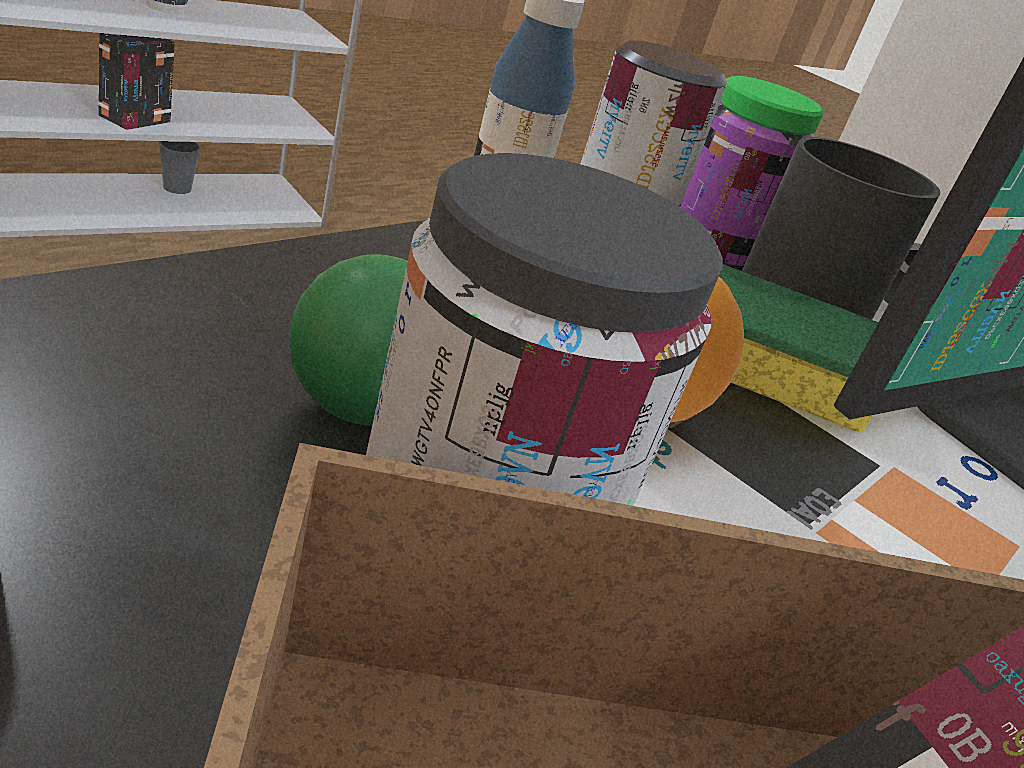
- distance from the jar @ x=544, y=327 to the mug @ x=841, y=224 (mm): 324
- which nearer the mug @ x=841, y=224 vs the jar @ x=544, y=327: jar
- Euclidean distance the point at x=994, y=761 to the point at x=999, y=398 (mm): 428
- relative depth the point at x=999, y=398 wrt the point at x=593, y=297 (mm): 294
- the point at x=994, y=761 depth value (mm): 139
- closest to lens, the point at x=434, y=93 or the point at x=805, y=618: point at x=805, y=618
